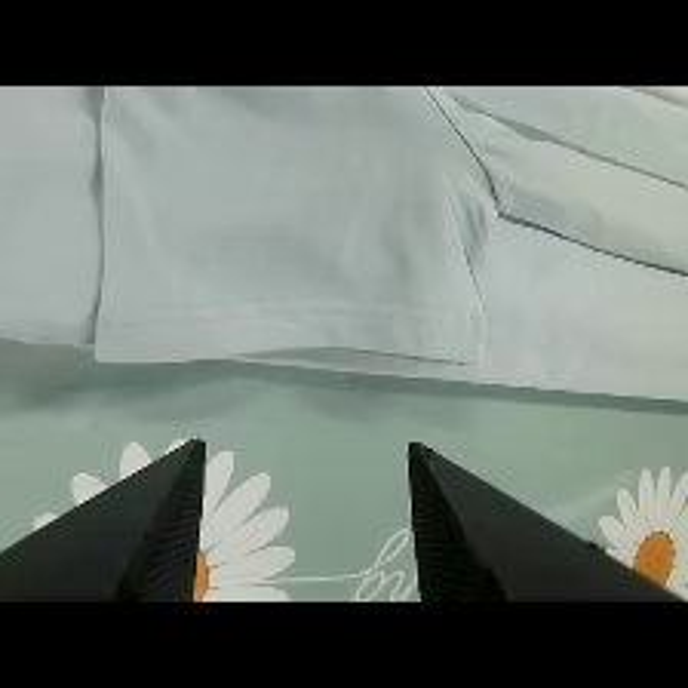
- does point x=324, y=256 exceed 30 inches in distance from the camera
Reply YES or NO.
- NO.
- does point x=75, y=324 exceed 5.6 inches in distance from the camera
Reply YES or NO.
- YES.
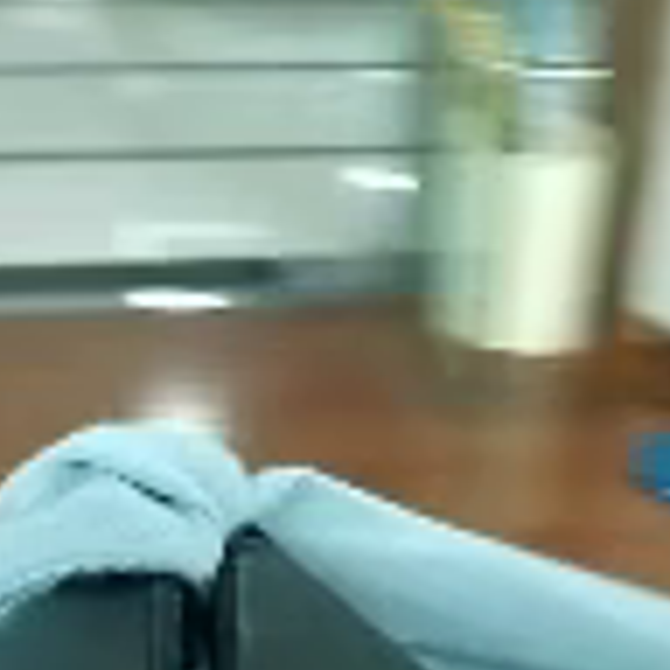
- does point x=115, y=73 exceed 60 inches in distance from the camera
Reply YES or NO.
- YES.
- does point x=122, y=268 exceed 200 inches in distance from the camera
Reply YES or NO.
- NO.
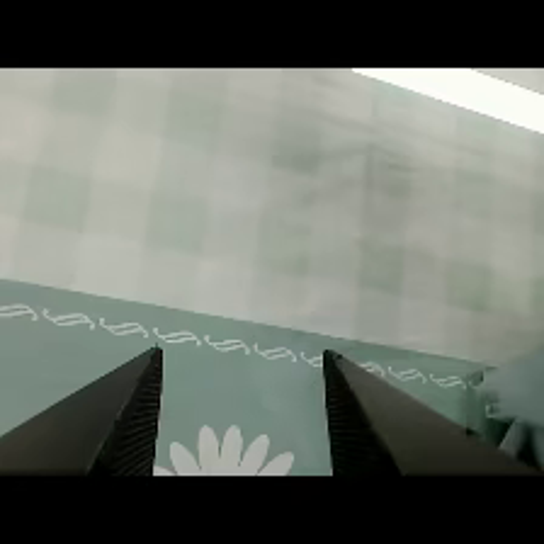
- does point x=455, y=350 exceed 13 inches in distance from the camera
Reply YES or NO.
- YES.
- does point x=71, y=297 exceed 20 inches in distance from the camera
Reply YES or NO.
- NO.
